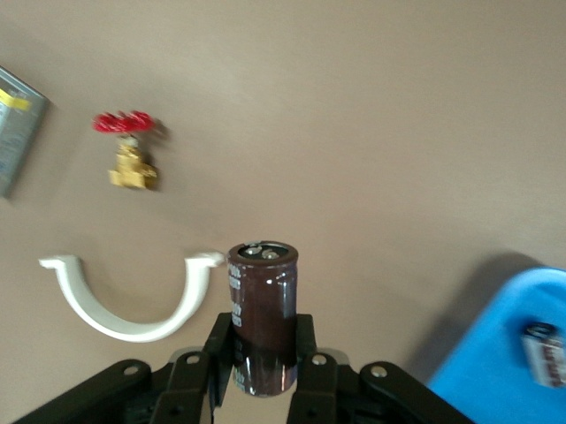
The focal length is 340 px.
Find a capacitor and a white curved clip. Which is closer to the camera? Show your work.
Capacitor: at (263, 318), depth ~ 13.8 cm
White curved clip: at (133, 331), depth ~ 37.2 cm
Depths: 13.8 < 37.2
Closer: capacitor
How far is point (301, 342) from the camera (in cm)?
13.4
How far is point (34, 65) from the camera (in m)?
0.36
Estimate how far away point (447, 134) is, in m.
0.30
